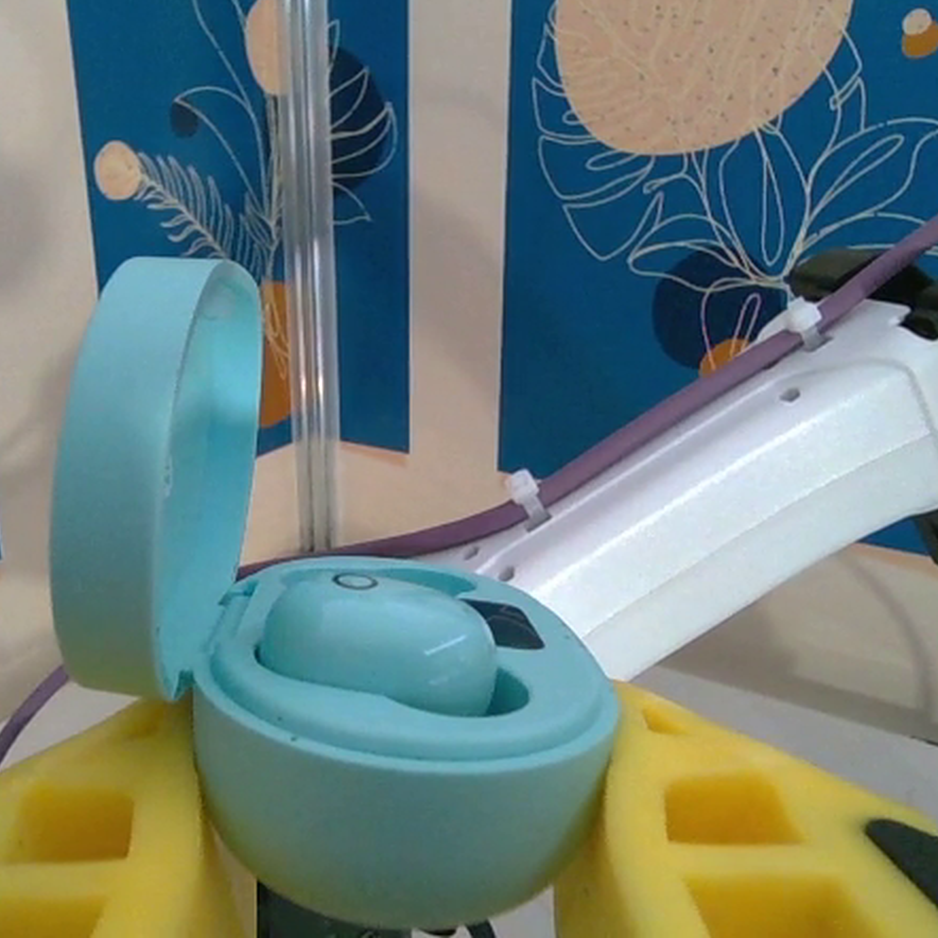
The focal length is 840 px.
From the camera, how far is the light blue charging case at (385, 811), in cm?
The light blue charging case at (385, 811) sits about 6.1 centimeters away.

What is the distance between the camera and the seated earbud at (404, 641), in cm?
The depth is 7.0 centimeters.

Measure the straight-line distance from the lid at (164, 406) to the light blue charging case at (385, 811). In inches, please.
~1.3 inches

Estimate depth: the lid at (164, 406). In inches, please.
It's 2.3 inches away.

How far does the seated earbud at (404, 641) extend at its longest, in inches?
Around 0.8 inches, longest side.

